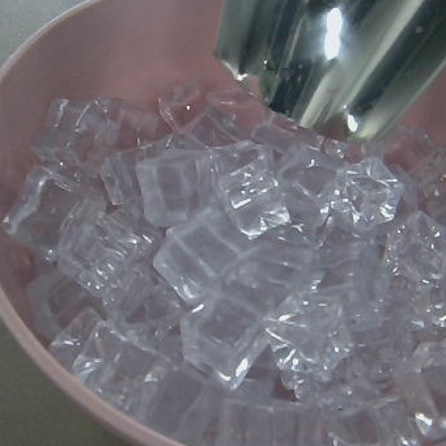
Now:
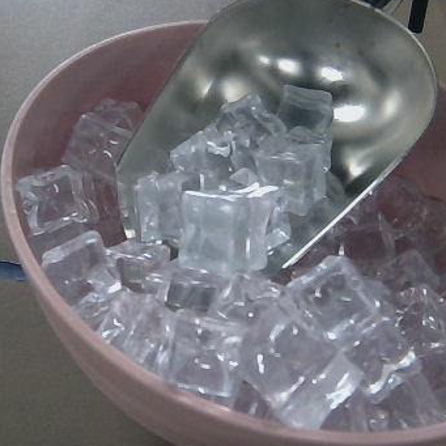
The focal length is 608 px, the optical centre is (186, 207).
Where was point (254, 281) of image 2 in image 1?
moved
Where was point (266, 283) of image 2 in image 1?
moved
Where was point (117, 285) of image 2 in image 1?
moved
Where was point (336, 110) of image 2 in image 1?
moved
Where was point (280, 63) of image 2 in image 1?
moved
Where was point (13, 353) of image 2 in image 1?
out of view
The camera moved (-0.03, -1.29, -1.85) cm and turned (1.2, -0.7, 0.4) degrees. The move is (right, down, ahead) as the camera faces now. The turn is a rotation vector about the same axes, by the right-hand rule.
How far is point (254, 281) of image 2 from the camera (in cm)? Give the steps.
Same point in image 1: it moved, so can't triangulate
Estimated depth ≈ 21.1 cm
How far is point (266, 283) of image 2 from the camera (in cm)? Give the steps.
Same point in image 1: it moved, so can't triangulate
Estimated depth ≈ 21.0 cm
